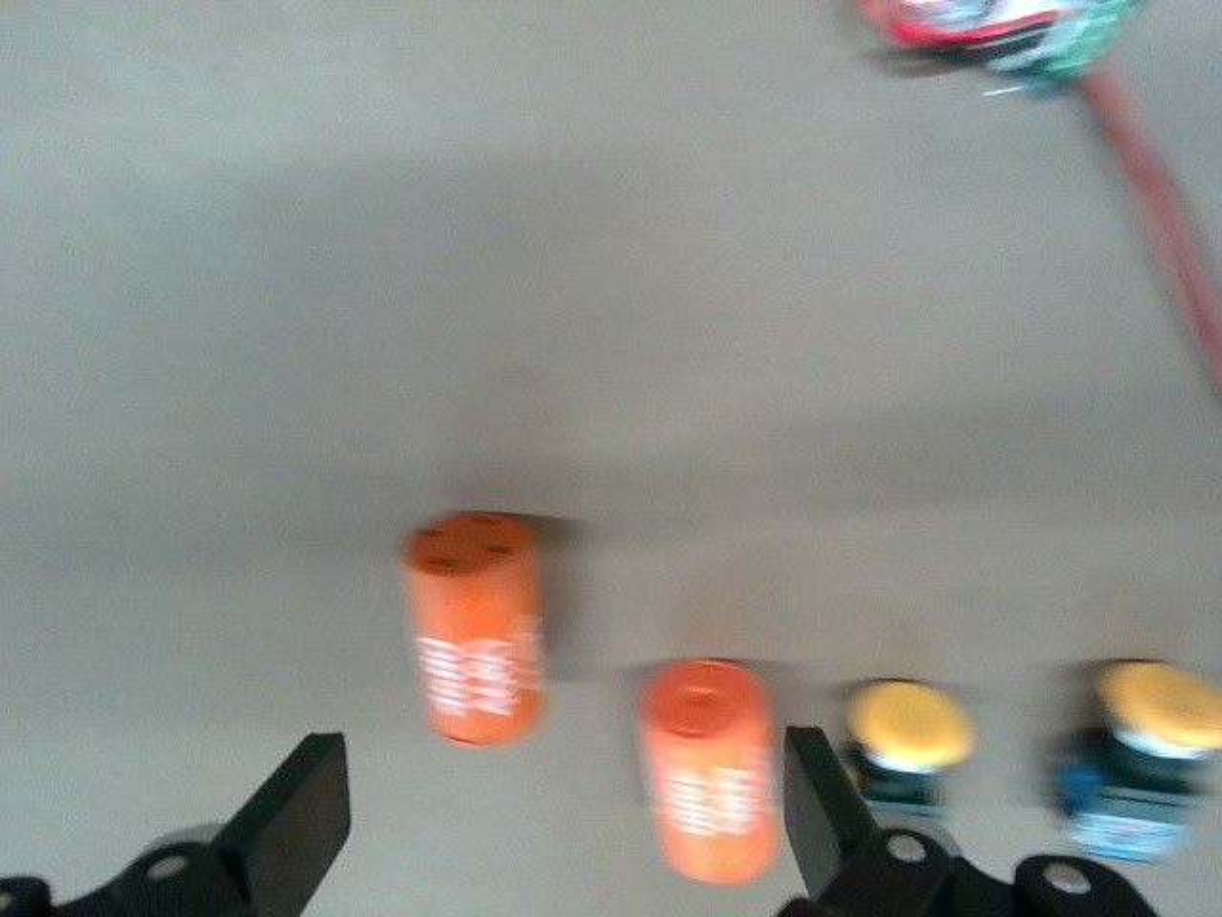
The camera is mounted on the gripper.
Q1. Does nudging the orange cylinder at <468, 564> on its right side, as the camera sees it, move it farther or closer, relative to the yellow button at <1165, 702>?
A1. farther

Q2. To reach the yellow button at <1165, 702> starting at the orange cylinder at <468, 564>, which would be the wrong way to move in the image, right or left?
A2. left

